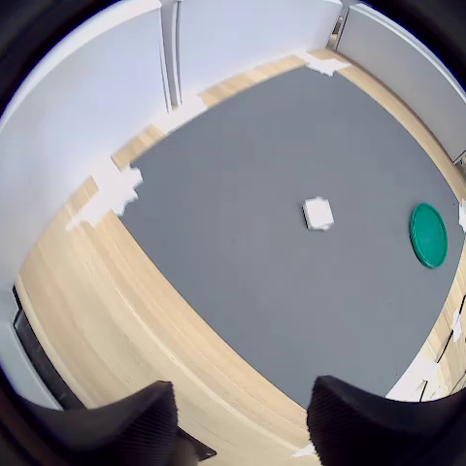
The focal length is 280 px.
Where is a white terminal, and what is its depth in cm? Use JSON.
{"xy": [319, 214], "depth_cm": 24.6}
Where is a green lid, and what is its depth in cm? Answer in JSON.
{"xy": [428, 234], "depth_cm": 25.7}
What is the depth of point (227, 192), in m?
0.256
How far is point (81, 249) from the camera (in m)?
0.233
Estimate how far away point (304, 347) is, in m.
0.222
